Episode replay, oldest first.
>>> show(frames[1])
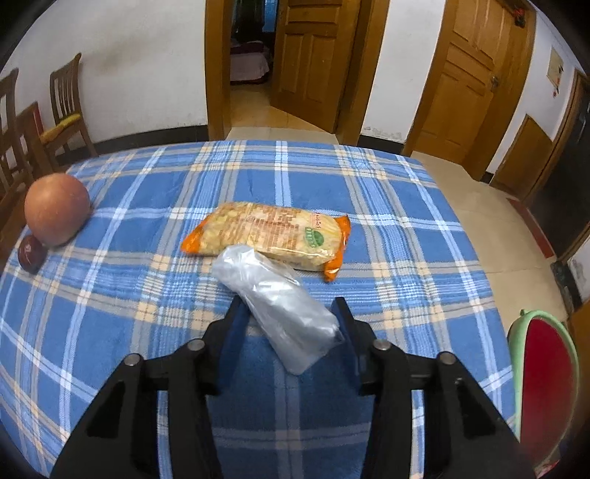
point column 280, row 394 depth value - 9.7 cm.
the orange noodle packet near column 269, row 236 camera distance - 13.4 cm.
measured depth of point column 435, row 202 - 20.4 cm.
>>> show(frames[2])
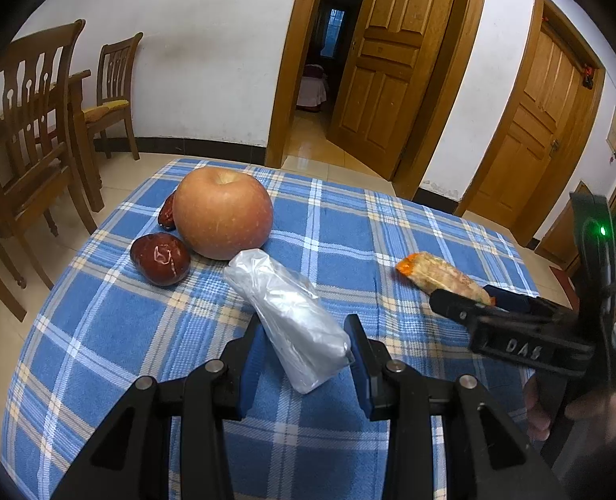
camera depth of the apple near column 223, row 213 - 14.8 cm.
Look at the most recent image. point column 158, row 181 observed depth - 24.7 cm.
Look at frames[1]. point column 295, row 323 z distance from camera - 9.9 cm.
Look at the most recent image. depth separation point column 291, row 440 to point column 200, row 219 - 4.4 cm.
